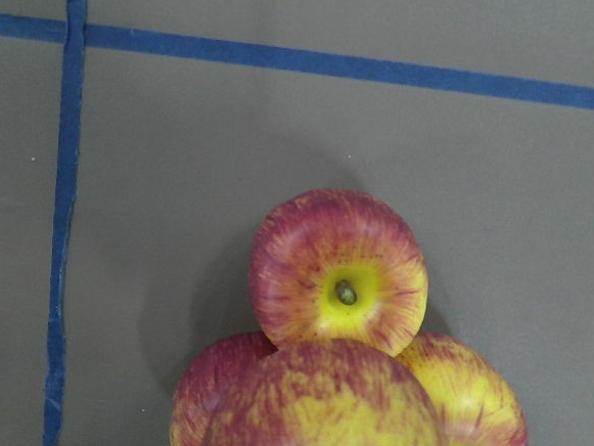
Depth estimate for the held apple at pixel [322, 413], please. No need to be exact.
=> 12 centimetres
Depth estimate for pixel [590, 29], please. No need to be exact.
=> 22 centimetres
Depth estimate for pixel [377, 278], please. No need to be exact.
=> 17 centimetres
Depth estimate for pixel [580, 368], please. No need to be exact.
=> 24 centimetres
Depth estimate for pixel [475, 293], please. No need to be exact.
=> 23 centimetres
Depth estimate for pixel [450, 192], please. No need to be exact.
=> 23 centimetres
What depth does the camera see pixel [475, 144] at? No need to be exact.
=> 22 centimetres
